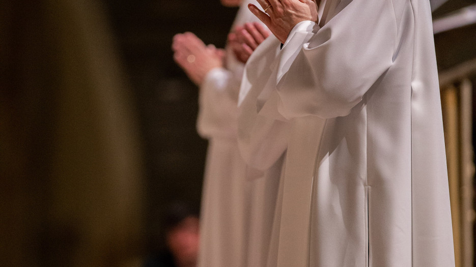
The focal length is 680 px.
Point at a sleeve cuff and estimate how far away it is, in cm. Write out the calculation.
Position in the image: (301, 28)
Opposite edges: (282, 46), (314, 22)
Apparent size = √((314 − 282)² + (46 − 22)²) = 40 px
Real size ≈ 9.5 cm
Depth = focal length × real size / apparent size = 680 × 9.5 / 40 = 161.5 cm
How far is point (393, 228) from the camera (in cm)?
153.9
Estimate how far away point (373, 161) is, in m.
1.562
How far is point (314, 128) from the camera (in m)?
1.638
